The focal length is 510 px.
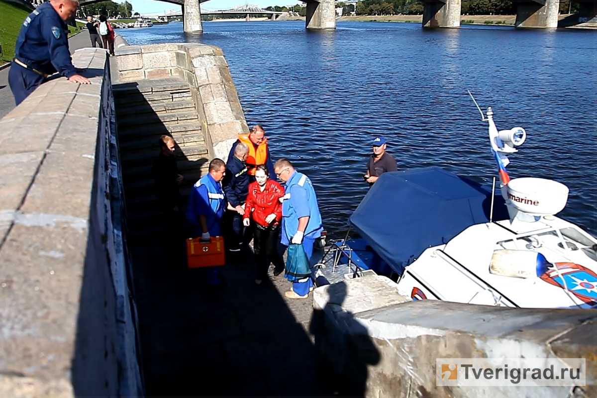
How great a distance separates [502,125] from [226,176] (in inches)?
596

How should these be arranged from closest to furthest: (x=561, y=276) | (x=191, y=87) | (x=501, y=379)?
(x=501, y=379) < (x=561, y=276) < (x=191, y=87)

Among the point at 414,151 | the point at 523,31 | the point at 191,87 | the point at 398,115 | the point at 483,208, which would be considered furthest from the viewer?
the point at 523,31

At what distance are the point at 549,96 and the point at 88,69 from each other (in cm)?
2311

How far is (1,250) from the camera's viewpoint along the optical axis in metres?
1.51

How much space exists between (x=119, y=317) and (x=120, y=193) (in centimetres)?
259

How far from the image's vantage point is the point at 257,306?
557 centimetres

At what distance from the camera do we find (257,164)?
6785mm

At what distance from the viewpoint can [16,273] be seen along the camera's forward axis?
4.68 ft

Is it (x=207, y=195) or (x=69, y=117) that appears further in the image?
(x=207, y=195)

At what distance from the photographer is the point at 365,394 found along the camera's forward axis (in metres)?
3.84

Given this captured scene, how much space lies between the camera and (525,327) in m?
2.62

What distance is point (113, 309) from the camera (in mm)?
2203

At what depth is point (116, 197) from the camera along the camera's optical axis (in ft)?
13.5

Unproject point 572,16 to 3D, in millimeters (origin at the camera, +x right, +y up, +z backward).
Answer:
(38391, 25559, -71188)

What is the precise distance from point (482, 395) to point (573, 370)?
0.66 meters

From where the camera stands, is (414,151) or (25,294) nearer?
(25,294)

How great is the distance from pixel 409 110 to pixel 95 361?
21483mm

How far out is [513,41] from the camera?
51906mm

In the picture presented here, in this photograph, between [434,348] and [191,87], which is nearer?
[434,348]

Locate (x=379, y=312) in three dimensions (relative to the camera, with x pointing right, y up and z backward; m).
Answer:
(0.60, -0.84, -3.75)

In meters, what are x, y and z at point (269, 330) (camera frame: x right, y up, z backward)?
(-0.29, -1.33, -5.14)

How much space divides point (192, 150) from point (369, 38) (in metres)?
57.9
